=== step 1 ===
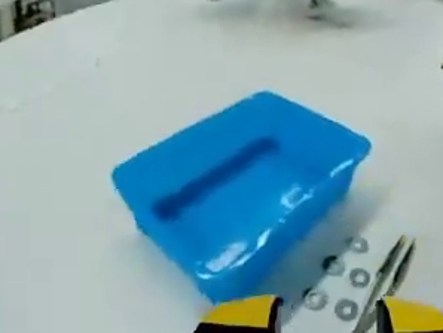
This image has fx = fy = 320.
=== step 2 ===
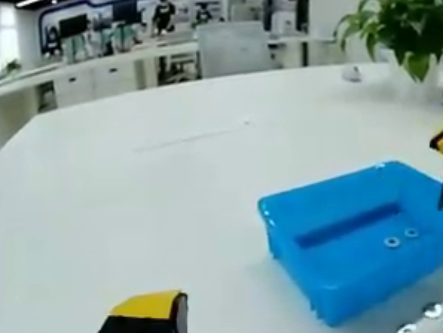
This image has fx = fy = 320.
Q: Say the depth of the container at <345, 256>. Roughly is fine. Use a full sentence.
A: Along the camera's viewing axis, the container at <345, 256> is 258 mm out.
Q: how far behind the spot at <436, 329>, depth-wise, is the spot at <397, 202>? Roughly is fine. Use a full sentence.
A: The spot at <397, 202> is farther from the camera than the spot at <436, 329> by 133 mm.
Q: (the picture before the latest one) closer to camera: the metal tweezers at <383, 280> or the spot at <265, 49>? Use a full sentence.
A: Comparing the metal tweezers at <383, 280> and the spot at <265, 49>, the smaller distance from the camera belongs to the metal tweezers at <383, 280>.
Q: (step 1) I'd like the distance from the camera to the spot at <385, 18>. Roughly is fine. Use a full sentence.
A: From the lens, the spot at <385, 18> is about 728 mm away.
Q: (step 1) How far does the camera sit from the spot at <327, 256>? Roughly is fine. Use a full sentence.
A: Seen from the camera, the spot at <327, 256> lies at a depth of 214 mm.
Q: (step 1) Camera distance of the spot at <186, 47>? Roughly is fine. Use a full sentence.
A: The spot at <186, 47> sits 544 mm from the camera.
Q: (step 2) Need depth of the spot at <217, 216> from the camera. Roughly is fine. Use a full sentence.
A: As far as I can tell, the spot at <217, 216> is 357 mm from the camera.
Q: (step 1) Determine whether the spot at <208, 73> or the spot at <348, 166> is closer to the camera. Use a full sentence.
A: Looking at the spot at <208, 73> and the spot at <348, 166>, the camera sits closer to the spot at <348, 166>.
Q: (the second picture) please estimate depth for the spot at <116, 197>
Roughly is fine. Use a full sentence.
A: In camera coordinates, the spot at <116, 197> has a depth of 429 mm.
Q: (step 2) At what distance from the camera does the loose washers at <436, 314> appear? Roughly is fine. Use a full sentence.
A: In camera coordinates, the loose washers at <436, 314> have a depth of 178 mm.
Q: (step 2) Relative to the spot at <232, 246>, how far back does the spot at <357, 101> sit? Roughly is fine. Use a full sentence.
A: The difference in camera distance, the spot at <357, 101> minus the spot at <232, 246>, is 383 mm.
